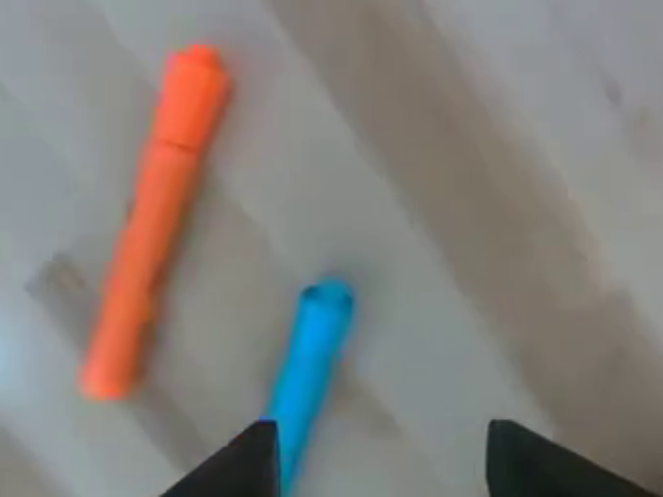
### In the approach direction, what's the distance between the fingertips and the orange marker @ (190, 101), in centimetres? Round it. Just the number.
10

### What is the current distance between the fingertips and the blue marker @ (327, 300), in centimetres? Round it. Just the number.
10

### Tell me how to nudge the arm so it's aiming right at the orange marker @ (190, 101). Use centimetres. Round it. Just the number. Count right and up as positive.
-5, 6

